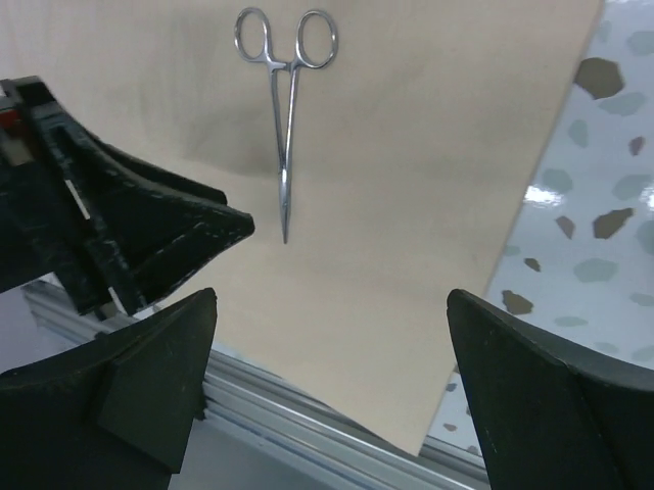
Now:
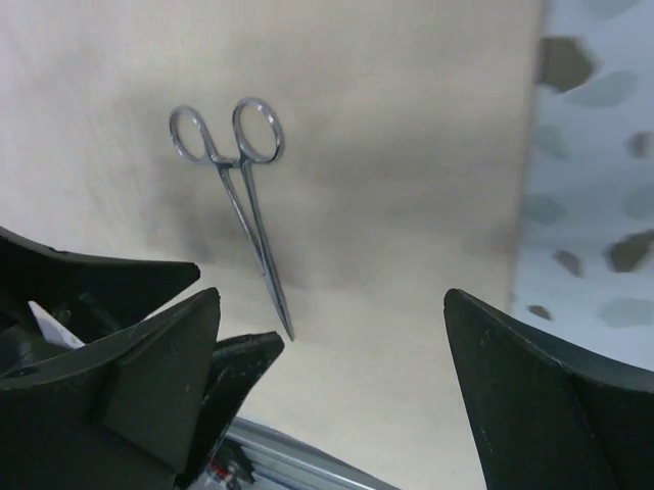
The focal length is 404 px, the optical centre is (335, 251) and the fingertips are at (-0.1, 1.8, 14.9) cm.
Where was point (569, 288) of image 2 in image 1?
[561, 248]
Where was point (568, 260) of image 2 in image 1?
[566, 225]
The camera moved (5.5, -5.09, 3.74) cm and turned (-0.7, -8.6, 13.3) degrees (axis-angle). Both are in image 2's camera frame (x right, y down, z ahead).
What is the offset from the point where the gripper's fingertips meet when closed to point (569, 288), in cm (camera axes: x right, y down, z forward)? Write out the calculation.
In image 1: (561, 248)
Lens distortion: small
Corrected for the turn = (561, 248) rotated by (0.7, 8.6, -13.3) degrees = (640, 178)
Disparity in y = 178 - 288 = -110 px
Pixels from centre = 178 - 251 = -73 px
Depth = (focal length * move down - pixels from centre * move ahead) / disparity = (404 * (-5.09) - (-73) * 3.74) / (-110) = (-2056.36 - (-273.02)) / (-110) = -1783.34 / (-110) = 16.2 cm
Right of the camera ≈ 9.5 cm
Down from the camera ≈ 1.5 cm
Offset = (right, down, depth) - fingertips = (9.5, 1.5, 16.2) - (-0.1, 1.8, 14.9) = (9.6, -0.3, 1.3) cm
If I closed now, would that point be between the fingertips? no
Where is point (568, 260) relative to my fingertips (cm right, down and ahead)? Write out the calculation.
In image 1: (566, 225)
Lens distortion: small
Corrected for the turn = (566, 225) rotated by (0.7, 8.6, -13.3) degrees = (640, 152)
Disparity in y = 152 - 260 = -108 px
Pixels from centre = 152 - 251 = -99 px
Depth = (focal length * move down - pixels from centre * move ahead) / disparity = (404 * (-5.09) - (-99) * 3.74) / (-108) = (-2056.36 - (-370.26)) / (-108) = -1686.1 / (-108) = 15.6 cm
Right of the camera = (x - centre x) * depth / focal length = (568 - 335) * 15.6 / 404 = 9.0 cm
Down from the camera = (y - centre y) * depth / focal length = (260 - 251) * 15.6 / 404 = 0.3 cm
Offset = (right, down, depth) - fingertips = (9.0, 0.3, 15.6) - (-0.1, 1.8, 14.9) = (9.1, -1.5, 0.7) cm
If I closed now, would that point be between the fingertips? no
